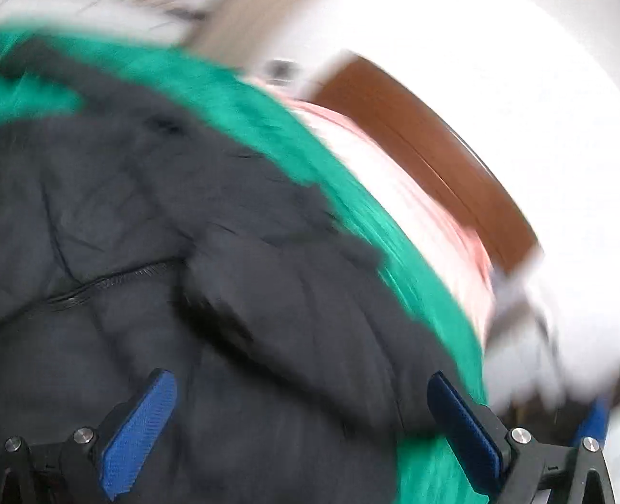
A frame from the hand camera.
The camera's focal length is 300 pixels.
(1) How far does point column 386, row 312 lie from the point of view of this shot? Reply in plain English.
Solution: 10.8 inches, roughly.
(2) the depth at point column 469, row 62? Reply in plain English.
Solution: It's 54.8 inches away.
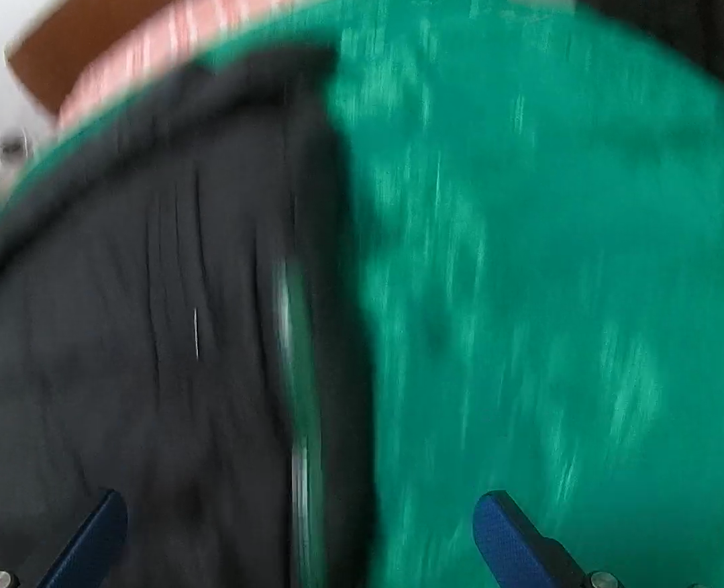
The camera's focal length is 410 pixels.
(3) How far does point column 499, row 540 lie from the point of view of this shot? Reply in plain English.
Solution: 3.3 inches, roughly.
(4) the depth at point column 97, row 74? Reply in plain English.
Solution: It's 48.9 inches away.
